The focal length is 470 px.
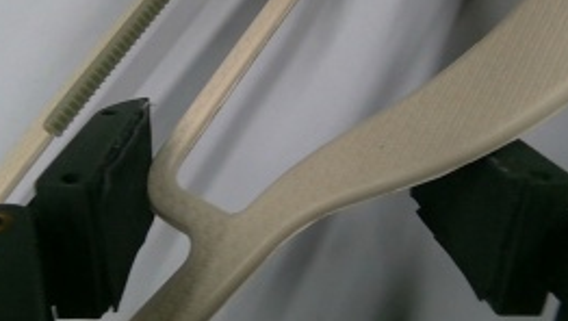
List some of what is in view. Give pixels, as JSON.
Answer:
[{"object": "cream hanger", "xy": [404, 144]}]

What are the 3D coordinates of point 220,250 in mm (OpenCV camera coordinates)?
(-11, 16, 84)

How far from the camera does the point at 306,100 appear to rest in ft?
0.49

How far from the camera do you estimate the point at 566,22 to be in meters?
0.08

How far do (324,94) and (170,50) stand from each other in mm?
60

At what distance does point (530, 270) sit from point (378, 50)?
0.299ft

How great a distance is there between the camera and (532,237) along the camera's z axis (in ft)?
0.25

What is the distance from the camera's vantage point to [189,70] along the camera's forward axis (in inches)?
6.39

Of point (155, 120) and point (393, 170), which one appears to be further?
point (155, 120)

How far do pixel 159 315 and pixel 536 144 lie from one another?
107 millimetres

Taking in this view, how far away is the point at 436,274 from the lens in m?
0.12

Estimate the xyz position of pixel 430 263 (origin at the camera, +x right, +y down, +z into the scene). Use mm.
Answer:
(37, 26, 124)

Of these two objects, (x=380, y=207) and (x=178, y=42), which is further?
(x=178, y=42)

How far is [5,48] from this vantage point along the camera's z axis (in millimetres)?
183

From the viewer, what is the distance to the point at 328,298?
12.4 centimetres

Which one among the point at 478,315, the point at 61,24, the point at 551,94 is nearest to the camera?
the point at 551,94

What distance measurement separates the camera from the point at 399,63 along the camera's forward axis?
0.15 m
